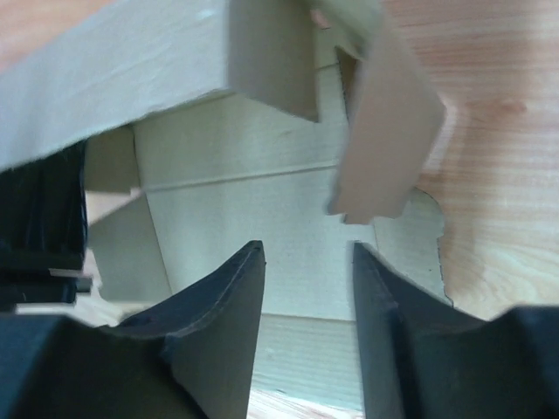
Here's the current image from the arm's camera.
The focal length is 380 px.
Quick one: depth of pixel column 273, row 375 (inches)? 10.1
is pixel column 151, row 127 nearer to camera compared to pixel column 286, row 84 no
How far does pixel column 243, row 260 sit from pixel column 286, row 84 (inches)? 2.4
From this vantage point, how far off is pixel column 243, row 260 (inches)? 4.7
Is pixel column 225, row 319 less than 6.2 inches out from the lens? yes
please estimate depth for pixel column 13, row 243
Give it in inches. 7.8
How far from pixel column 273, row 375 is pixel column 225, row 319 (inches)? 7.7
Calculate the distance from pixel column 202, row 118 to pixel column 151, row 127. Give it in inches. 1.9
